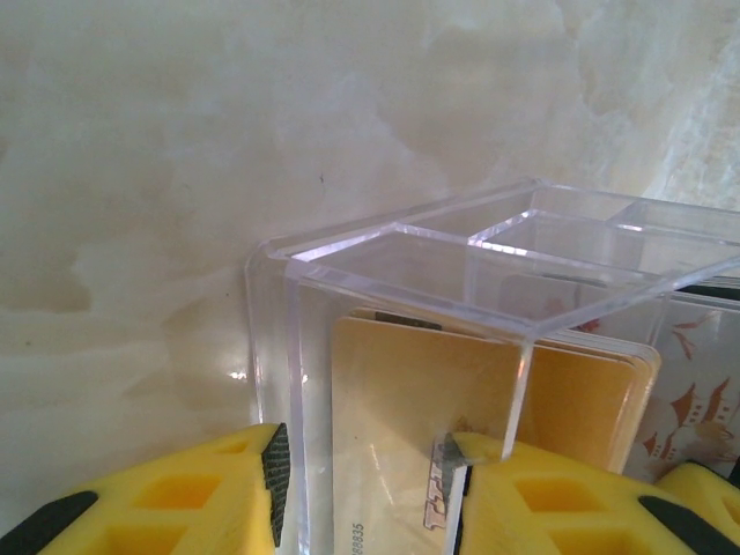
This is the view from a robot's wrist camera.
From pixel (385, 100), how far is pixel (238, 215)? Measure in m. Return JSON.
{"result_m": 0.037}

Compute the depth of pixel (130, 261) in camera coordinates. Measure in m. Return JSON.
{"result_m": 0.068}

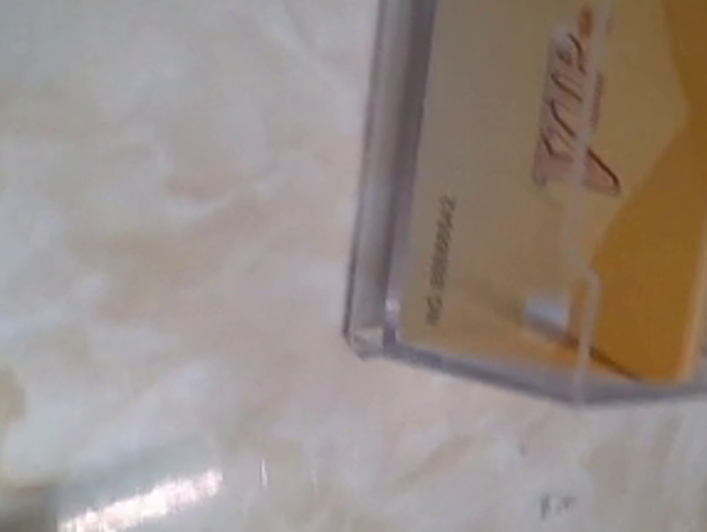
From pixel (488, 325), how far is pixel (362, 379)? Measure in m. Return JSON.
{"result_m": 0.029}

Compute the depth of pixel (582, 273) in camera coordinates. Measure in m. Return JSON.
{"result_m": 0.185}

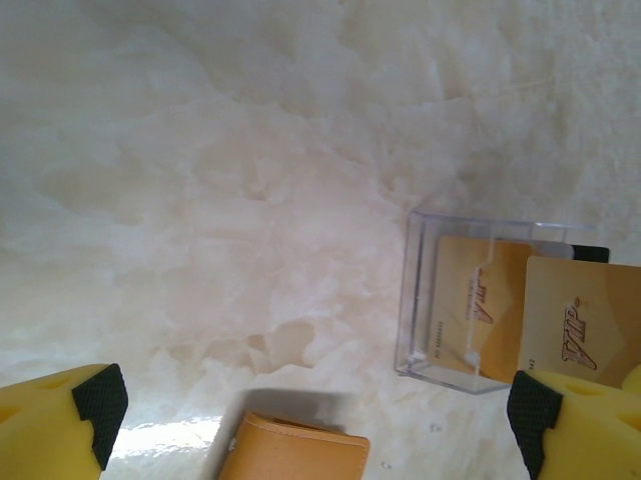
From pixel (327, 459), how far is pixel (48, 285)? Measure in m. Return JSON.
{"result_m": 0.150}

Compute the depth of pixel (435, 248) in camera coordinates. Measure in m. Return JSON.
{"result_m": 0.264}

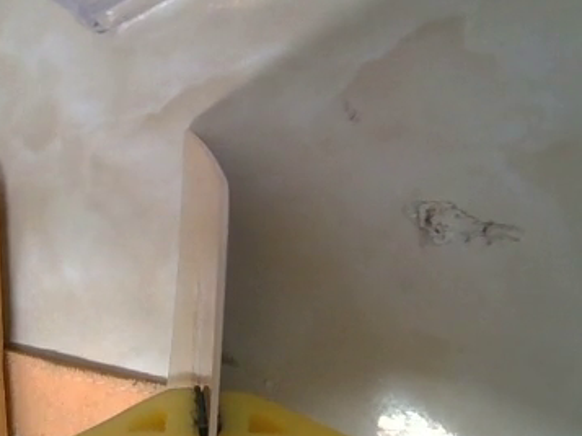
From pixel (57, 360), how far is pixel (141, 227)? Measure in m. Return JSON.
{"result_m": 0.039}

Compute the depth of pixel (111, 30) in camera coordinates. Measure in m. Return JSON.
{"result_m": 0.116}

